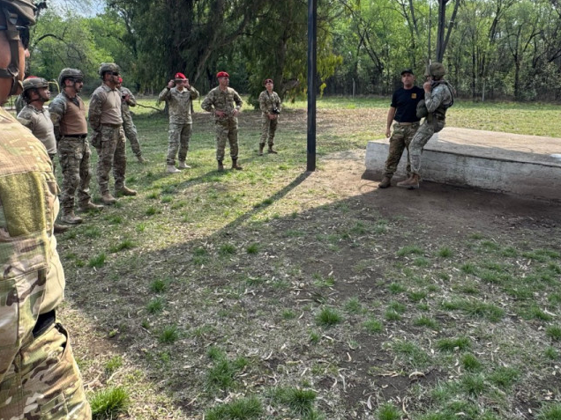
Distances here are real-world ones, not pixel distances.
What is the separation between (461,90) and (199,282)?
29654 mm

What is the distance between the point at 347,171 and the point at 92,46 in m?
36.9

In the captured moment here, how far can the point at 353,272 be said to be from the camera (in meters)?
4.47

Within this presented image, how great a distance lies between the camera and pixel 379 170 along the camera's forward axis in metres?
7.75

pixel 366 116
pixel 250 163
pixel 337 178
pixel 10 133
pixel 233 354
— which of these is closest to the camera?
pixel 10 133

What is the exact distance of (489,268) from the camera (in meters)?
4.43

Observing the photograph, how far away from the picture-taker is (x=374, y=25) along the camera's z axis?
34318mm

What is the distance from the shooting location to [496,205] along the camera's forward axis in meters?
6.18

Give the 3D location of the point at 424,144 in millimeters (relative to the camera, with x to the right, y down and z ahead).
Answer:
(2355, -1104, 6921)

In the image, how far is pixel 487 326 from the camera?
3.51 m

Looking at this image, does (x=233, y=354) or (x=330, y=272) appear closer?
(x=233, y=354)

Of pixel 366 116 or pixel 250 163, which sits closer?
pixel 250 163

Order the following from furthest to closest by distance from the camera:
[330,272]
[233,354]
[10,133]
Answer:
[330,272], [233,354], [10,133]

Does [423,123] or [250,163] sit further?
[250,163]

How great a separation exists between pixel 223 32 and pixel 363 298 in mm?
14259

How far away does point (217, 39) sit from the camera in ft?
51.8

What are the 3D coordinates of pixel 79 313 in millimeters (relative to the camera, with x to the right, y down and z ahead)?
(-1716, 845, 3902)

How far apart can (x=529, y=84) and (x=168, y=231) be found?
95.9 feet

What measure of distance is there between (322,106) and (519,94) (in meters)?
14.3

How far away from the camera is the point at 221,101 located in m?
8.12

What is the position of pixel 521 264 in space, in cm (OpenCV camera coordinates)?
(248, 52, 452)

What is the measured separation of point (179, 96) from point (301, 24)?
10.1 meters

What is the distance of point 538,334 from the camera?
3.38 meters
